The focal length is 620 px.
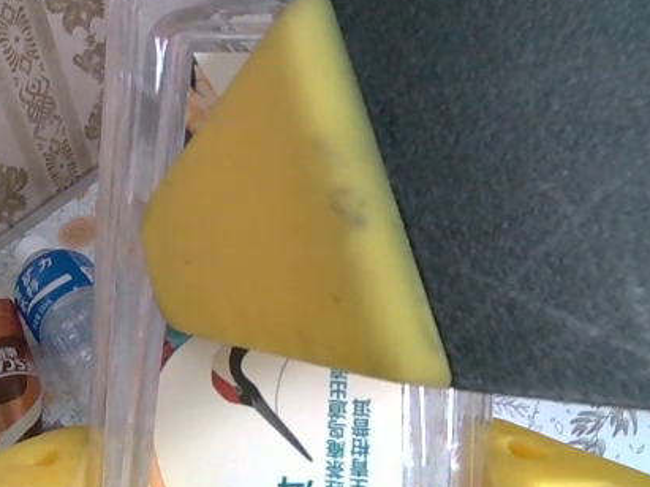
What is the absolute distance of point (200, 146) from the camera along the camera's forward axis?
0.212 feet

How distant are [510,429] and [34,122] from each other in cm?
54.9

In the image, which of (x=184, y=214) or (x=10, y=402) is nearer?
(x=184, y=214)

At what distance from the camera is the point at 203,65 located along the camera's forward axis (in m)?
0.077

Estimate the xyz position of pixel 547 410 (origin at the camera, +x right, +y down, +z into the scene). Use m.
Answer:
(0.152, 0.114, 0.440)

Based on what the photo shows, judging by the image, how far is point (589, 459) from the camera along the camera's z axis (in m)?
0.081

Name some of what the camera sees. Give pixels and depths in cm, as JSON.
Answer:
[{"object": "white-labelled bottle", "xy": [285, 475], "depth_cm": 7.6}]

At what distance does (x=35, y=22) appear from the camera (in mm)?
494

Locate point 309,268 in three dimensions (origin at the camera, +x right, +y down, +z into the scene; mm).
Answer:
(-2, 2, 57)

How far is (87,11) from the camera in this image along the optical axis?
1.752 ft

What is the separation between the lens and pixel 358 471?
3.04 inches

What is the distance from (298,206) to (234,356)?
2.9 cm

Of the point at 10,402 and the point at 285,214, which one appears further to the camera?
the point at 10,402

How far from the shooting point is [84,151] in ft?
1.977

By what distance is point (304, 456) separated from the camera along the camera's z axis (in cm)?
7.7

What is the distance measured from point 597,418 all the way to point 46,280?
1.283 feet

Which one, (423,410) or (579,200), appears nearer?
(579,200)

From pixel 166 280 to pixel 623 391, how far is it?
49 millimetres
